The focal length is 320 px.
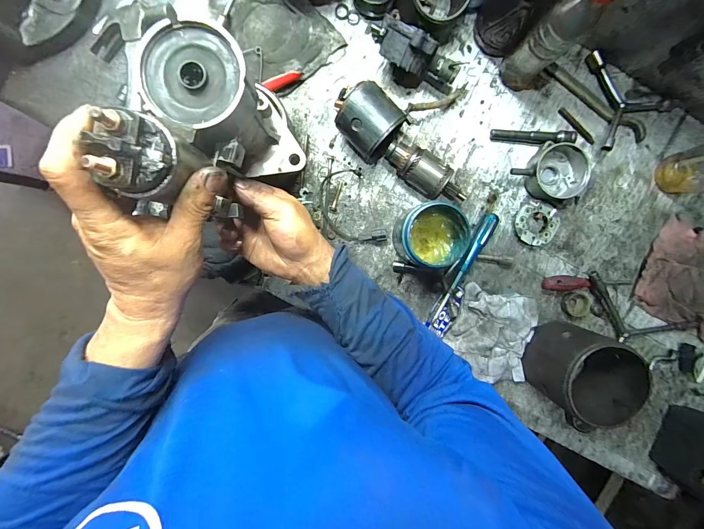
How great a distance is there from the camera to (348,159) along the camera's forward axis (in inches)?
20.01

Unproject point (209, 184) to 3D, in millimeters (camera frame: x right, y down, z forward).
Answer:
(-106, -60, 238)

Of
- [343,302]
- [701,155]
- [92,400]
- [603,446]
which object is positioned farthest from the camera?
[603,446]

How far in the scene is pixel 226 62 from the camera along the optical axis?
0.825 feet

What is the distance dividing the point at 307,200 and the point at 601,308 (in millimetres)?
516

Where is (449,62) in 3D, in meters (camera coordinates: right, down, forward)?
(0.138, -0.284, 0.449)

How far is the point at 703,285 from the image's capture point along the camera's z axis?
0.517 m

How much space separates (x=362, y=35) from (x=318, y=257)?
14.85 inches

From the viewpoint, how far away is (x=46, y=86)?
0.500 metres

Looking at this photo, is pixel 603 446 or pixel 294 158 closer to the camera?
pixel 294 158

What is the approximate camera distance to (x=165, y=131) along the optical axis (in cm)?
21.1

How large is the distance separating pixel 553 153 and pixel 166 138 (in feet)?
1.776

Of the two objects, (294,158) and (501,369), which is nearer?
(294,158)

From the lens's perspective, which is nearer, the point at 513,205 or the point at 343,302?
the point at 343,302

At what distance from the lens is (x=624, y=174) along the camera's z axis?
525 millimetres

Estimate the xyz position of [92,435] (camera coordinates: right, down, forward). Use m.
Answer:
(-0.219, 0.144, 0.269)

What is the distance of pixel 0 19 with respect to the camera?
0.440 metres

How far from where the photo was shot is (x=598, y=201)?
1.734 feet

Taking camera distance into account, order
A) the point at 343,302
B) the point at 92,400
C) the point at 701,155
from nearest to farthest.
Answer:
the point at 92,400 < the point at 343,302 < the point at 701,155

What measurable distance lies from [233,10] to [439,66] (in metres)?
0.314

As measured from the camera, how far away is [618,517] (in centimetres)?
108.7

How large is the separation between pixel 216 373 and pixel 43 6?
1.989 feet

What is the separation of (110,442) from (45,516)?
62 mm
